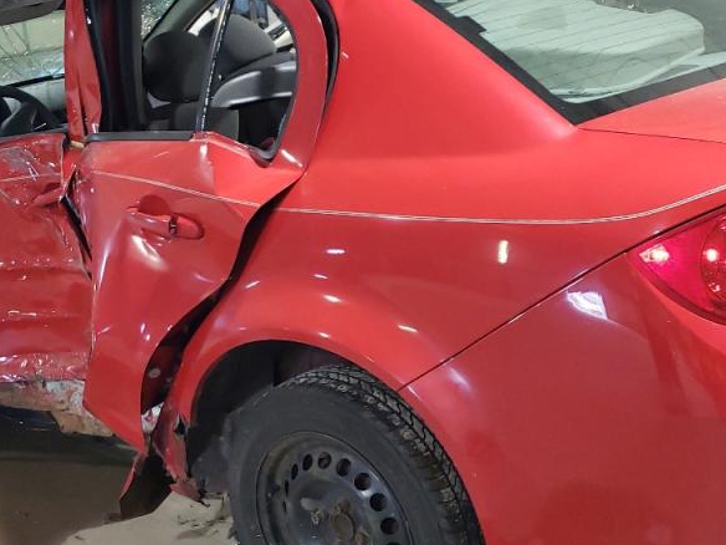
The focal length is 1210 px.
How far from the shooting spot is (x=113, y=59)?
2839 millimetres

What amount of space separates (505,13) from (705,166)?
2.33 ft

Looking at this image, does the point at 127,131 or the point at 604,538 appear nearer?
the point at 604,538

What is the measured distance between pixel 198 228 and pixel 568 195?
819 mm

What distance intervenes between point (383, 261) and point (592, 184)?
1.32 ft

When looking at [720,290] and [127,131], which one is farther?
[127,131]

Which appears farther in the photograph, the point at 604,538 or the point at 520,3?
the point at 520,3

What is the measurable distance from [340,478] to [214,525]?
0.92 m

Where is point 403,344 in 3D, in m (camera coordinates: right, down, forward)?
(0.07, 0.13, 2.11)

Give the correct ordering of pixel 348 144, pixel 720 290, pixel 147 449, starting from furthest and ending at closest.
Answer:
1. pixel 147 449
2. pixel 348 144
3. pixel 720 290

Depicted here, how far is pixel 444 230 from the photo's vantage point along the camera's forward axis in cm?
206

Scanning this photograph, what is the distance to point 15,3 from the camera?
311 centimetres

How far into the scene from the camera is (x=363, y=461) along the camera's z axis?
2.27 m

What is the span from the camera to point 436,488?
2.16 metres

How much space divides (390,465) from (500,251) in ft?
1.55

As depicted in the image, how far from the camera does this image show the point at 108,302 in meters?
2.68

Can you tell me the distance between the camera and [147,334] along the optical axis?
102 inches

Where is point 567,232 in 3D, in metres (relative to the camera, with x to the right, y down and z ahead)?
(0.32, -0.06, 1.92)

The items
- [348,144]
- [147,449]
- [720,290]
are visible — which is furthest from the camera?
[147,449]

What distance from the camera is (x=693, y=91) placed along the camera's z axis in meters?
2.29

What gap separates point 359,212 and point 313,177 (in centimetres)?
16

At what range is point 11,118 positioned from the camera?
3345 millimetres

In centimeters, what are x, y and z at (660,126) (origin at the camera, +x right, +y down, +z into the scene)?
(50, -24, 207)
